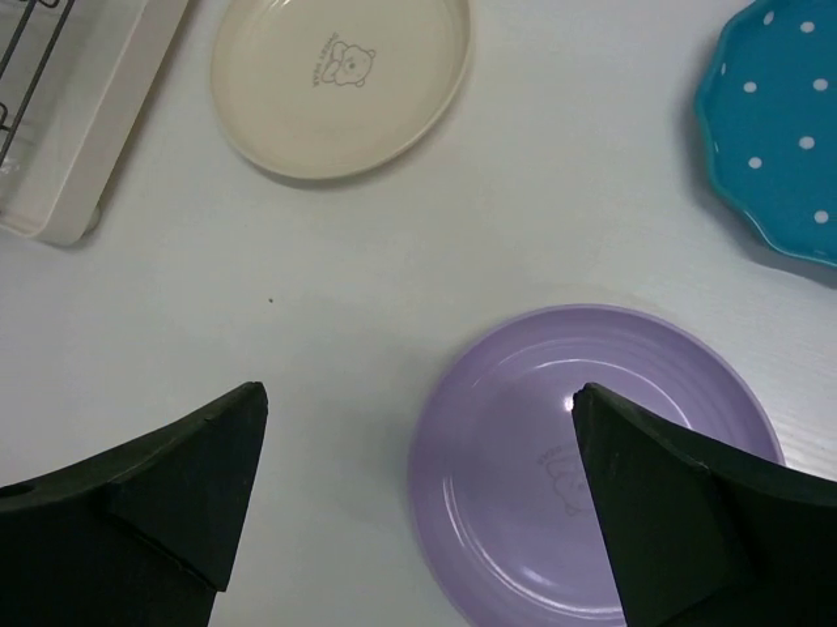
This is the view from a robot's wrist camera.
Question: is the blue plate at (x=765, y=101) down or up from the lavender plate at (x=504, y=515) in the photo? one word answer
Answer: up

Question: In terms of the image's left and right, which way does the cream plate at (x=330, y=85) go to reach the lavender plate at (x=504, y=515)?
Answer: right

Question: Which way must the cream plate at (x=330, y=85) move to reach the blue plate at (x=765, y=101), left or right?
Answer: right

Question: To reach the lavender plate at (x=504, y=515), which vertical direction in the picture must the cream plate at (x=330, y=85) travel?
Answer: down

